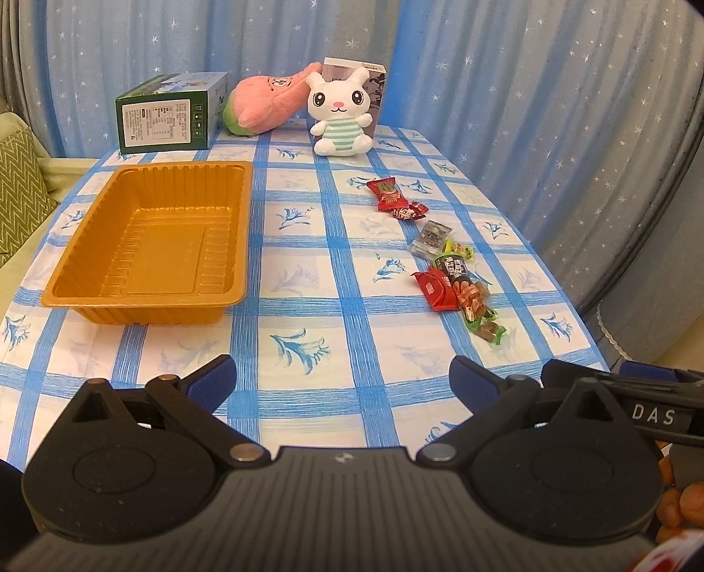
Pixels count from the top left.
From where the camera sits, does the point at (546, 183) lie nearer than the point at (374, 192)?
[A] Yes [B] No
-> B
What is the depth value of the point at (453, 24)?
[A] 65.8cm [B] 101.7cm [C] 157.1cm
-> A
What's the camera's distance to the point at (235, 310)?
[A] 33.8cm [B] 51.5cm
-> A
please estimate depth for the point at (386, 198)
[A] 103.9cm [B] 12.5cm [C] 25.3cm [D] 51.3cm
-> D
Depth reading at the point at (615, 259)?
[A] 53.3cm [B] 99.2cm [C] 28.7cm
-> B
How far are the point at (235, 310) and the point at (546, 183) from each other?
[A] 187.8cm [B] 63.8cm [C] 37.2cm [D] 109.5cm
-> D
Is the separation between the point at (416, 240) and the camera under 20cm?
[A] Yes [B] No
-> B
